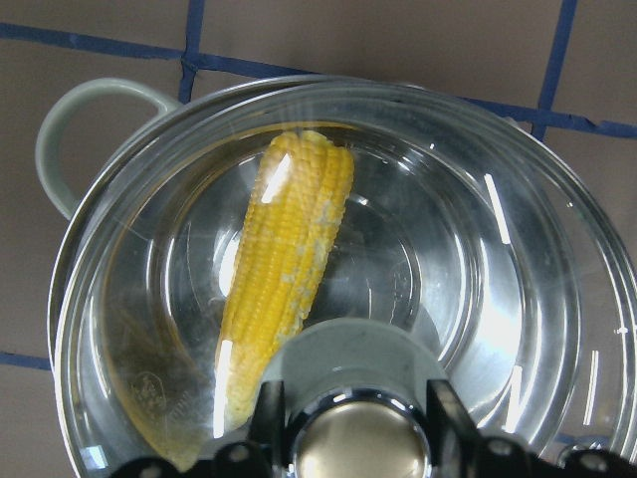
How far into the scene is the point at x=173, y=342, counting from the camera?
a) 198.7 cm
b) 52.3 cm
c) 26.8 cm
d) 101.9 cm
c
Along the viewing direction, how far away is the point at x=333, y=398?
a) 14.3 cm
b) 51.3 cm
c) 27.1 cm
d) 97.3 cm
a
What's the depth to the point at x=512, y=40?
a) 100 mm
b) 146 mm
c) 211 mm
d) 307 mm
d
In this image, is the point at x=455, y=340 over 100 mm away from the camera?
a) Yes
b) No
a
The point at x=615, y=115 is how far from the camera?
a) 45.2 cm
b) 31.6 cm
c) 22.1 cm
b
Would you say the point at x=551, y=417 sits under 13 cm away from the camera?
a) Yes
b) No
b
